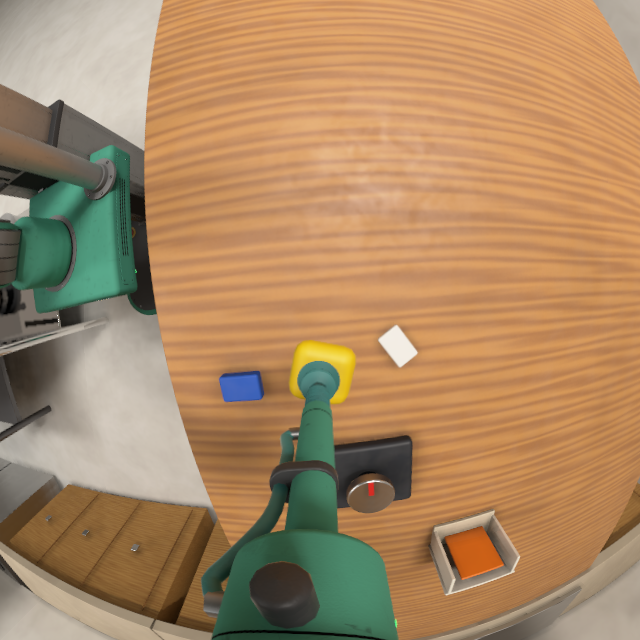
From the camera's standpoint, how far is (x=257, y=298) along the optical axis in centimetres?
41.1

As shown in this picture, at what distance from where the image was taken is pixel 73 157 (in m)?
0.340

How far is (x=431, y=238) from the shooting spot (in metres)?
0.394

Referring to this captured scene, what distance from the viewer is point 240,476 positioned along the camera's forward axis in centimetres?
46.0

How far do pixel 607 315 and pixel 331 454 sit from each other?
64.0 centimetres

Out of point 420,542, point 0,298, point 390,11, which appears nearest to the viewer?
point 390,11

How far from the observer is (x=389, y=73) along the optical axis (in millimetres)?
351

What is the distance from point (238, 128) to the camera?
37.1cm

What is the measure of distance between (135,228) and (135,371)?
797 mm

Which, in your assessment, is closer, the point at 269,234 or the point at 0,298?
the point at 269,234

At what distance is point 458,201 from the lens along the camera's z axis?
38.4 centimetres

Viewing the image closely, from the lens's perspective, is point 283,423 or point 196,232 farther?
point 283,423

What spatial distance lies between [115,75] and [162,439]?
7.502 feet

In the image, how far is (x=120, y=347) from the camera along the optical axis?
1.395 meters

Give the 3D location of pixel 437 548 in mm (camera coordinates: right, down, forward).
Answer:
(231, 448, 439)

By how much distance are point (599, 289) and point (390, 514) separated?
1.934 feet

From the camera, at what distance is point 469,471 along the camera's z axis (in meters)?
0.456

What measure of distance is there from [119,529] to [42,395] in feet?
3.605

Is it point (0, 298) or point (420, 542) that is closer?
point (420, 542)

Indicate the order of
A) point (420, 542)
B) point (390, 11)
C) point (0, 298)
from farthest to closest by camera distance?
point (0, 298)
point (420, 542)
point (390, 11)

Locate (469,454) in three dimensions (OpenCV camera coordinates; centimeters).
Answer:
(26.4, 23.8, 45.0)

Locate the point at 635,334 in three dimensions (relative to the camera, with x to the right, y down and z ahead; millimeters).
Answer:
(715, 33, 411)

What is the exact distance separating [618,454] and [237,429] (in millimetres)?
956
